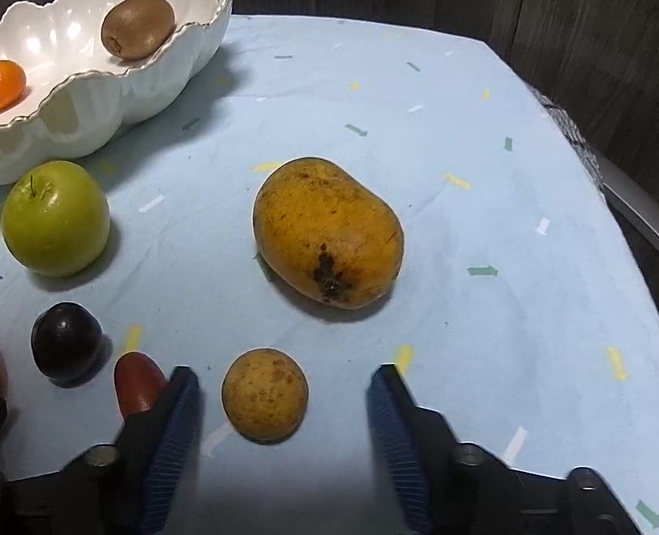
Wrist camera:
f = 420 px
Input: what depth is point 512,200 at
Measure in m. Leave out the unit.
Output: 0.197
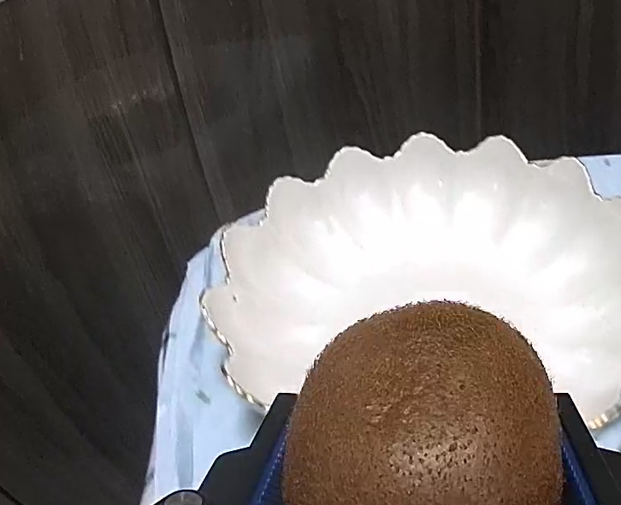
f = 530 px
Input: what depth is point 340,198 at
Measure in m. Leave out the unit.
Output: 0.404
